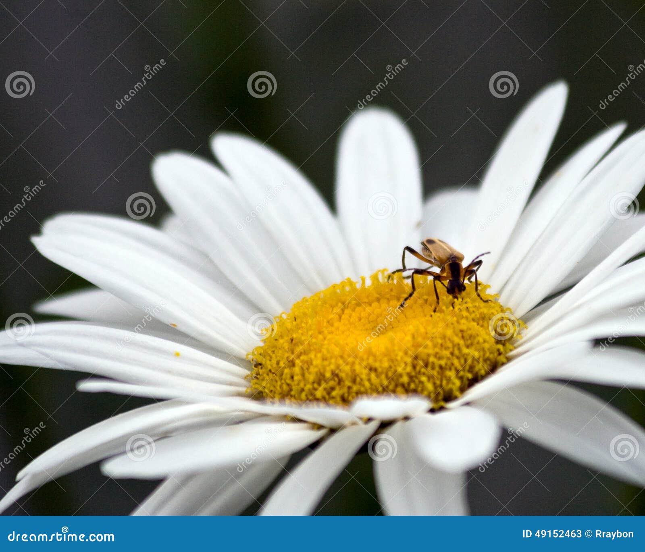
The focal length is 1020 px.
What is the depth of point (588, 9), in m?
0.102
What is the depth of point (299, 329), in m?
0.087
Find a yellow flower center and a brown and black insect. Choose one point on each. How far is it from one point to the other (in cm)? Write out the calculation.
Yellow flower center: at (381, 343), depth ≈ 8.1 cm
Brown and black insect: at (444, 266), depth ≈ 8.8 cm
Difference across the image ≈ 0.9 cm
Depth difference = 8.8 − 8.1 = 0.7 cm
Total distance = √(difference across the image² + depth difference²) = √(0.9² + 0.7²) = 1.1 cm
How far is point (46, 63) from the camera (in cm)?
10.2
